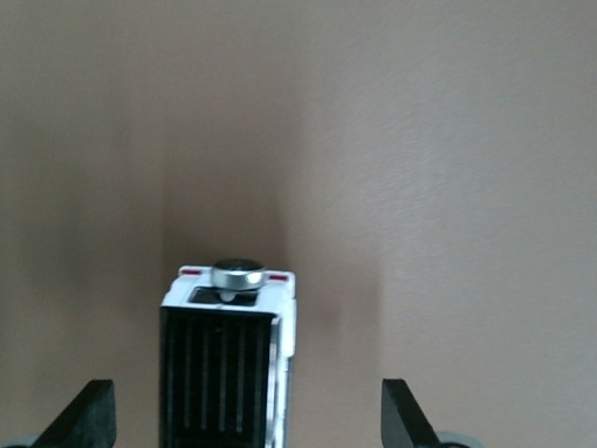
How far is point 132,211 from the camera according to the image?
0.197 meters

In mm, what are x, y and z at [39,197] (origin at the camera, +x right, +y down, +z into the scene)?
(-117, -12, 197)

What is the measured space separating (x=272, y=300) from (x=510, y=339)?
0.112 metres

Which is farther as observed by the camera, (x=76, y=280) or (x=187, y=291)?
(x=76, y=280)

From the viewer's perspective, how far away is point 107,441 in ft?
0.466

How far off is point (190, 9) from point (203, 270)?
0.109 metres

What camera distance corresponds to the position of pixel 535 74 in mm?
188

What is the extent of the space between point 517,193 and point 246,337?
12.7cm

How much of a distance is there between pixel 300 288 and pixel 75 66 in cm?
13.7

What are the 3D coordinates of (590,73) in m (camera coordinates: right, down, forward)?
(0.118, -0.061, 0.187)

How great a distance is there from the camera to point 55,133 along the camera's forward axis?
194 millimetres

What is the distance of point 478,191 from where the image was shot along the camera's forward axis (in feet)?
0.636

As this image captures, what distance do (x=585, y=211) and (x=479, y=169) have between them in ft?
0.157

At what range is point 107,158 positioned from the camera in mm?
195

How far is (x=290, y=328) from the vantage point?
182 millimetres

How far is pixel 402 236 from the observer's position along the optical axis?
19.7 cm

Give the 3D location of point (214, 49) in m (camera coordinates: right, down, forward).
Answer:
(-0.035, -0.074, 0.188)

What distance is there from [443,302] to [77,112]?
179mm

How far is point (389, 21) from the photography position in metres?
0.186

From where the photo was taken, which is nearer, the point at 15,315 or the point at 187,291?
the point at 187,291
